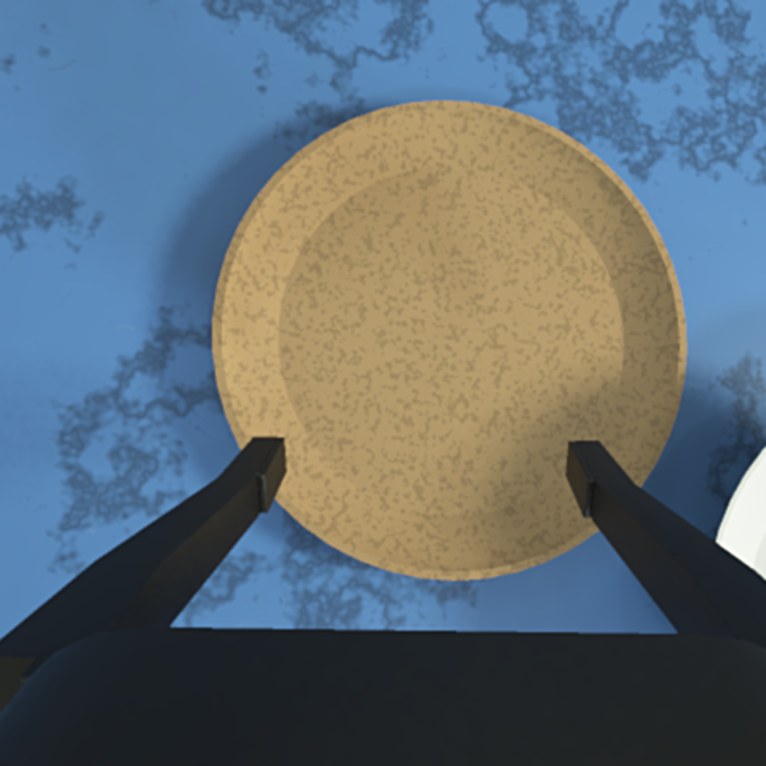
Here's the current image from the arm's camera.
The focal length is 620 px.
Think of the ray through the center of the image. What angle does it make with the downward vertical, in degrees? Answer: 6°
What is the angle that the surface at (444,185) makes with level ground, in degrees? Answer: 0°
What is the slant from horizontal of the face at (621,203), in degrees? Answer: 32°
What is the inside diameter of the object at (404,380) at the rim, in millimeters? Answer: 147 millimetres
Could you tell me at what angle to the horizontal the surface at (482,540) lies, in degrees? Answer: 25°
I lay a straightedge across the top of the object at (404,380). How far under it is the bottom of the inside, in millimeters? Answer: 8 millimetres
